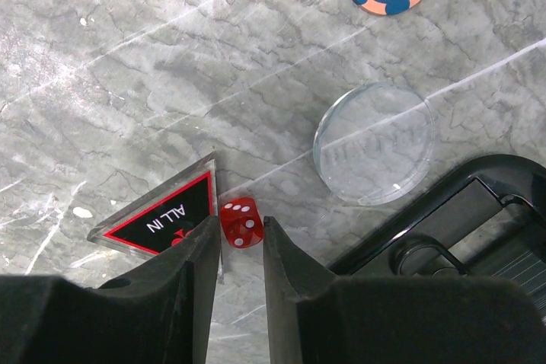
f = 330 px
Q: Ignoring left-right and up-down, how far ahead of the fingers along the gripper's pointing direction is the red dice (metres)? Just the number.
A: 0.005
